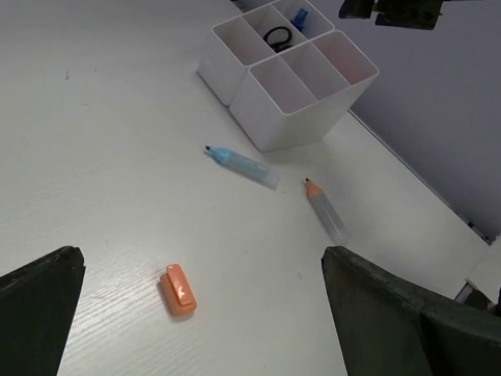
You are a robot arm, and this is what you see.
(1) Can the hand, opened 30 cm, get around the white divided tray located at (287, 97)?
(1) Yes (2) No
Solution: 1
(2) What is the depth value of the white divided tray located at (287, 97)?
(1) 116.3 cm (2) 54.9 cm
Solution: 2
